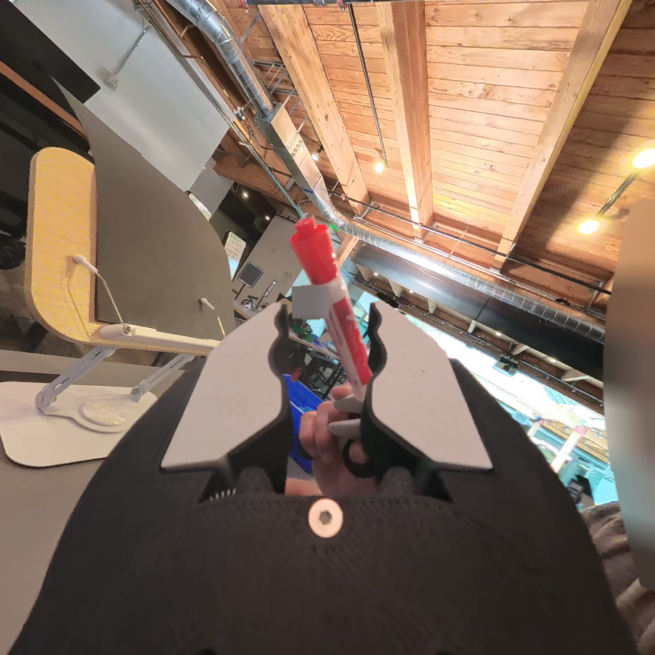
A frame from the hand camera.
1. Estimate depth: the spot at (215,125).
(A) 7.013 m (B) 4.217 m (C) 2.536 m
B
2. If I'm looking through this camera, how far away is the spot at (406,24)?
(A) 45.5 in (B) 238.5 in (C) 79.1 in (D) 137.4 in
C
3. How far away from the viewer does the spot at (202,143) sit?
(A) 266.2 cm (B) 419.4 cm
B
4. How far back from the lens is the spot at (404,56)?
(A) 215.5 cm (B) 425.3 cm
A
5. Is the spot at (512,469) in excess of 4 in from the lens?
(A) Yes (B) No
B
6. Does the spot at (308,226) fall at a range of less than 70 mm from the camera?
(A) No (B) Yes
A
